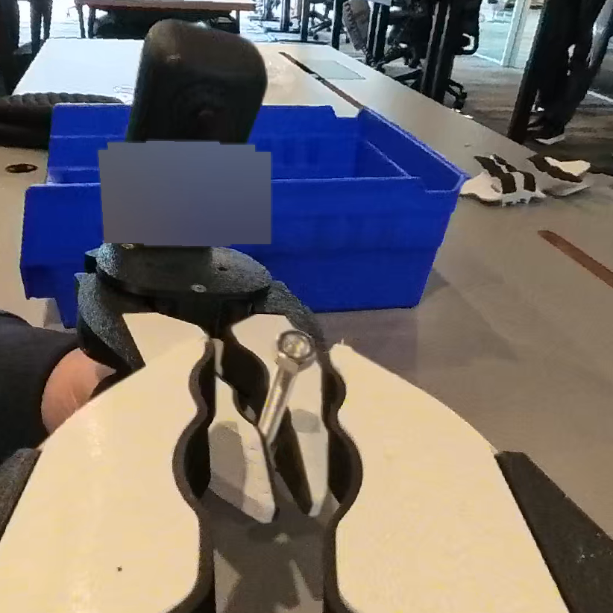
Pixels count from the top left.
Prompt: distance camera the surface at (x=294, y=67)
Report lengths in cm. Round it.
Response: 147 centimetres.

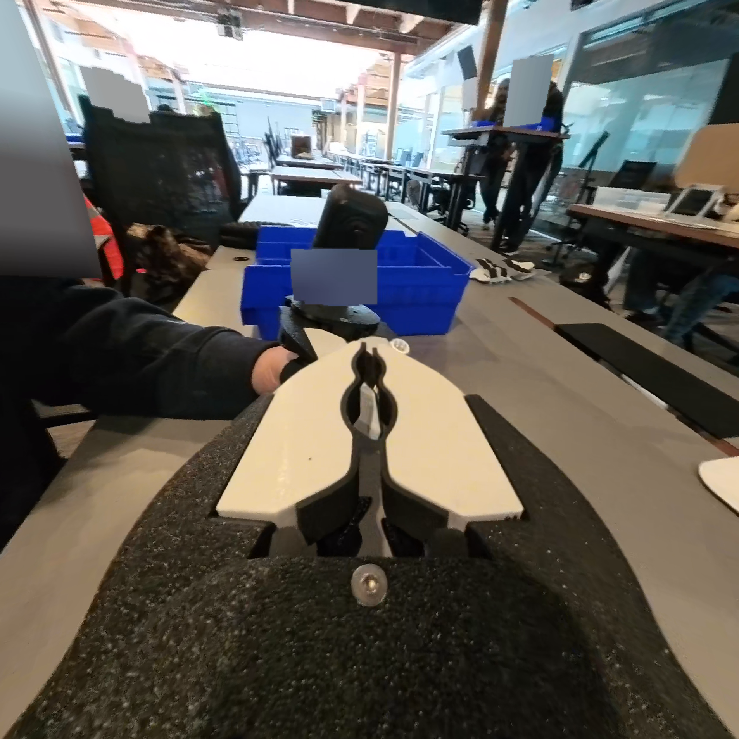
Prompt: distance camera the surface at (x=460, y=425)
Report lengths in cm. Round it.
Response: 8 centimetres.

